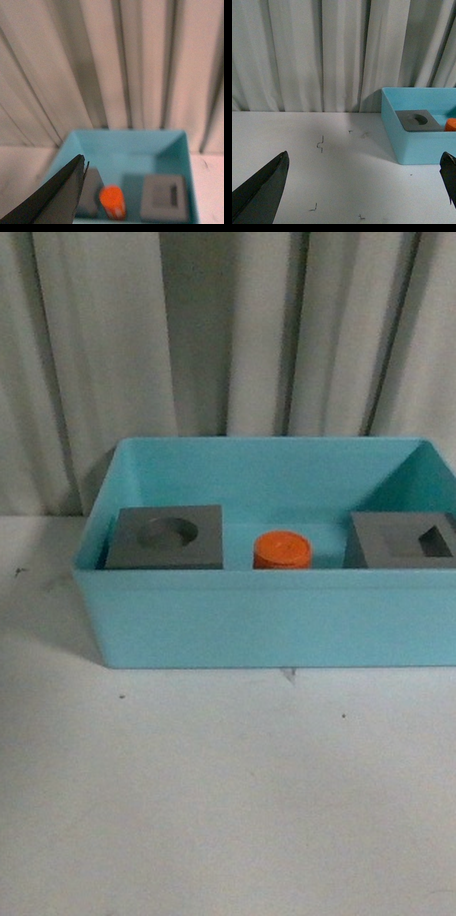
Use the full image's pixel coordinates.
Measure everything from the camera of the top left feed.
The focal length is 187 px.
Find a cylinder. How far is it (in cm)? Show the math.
Position in the image: (113, 202)
Opposite edges: (102, 205), (124, 201)
Apparent span = √((124 - 102)² + (205 - 201)²) = 22 px
Real span ≈ 4.4 cm
Distance = focal length · real span / apparent span = 187 · 4.4 / 22 = 37.4 cm
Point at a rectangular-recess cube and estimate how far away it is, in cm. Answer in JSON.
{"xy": [165, 197], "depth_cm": 35.4}
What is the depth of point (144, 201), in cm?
34.6
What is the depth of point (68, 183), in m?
0.08
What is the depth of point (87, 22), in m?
0.32
